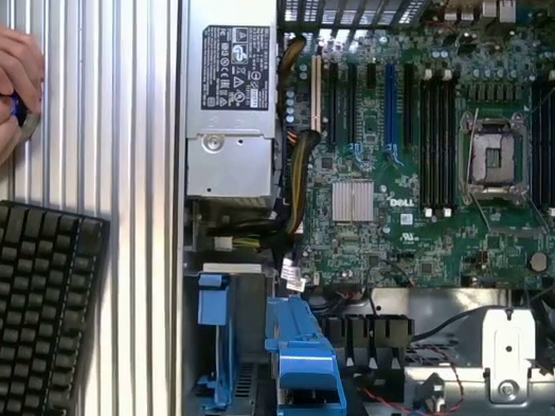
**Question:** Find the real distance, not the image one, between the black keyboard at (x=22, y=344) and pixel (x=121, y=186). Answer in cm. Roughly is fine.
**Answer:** About 20cm

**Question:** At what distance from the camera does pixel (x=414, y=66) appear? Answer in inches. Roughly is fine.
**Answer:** About 18in

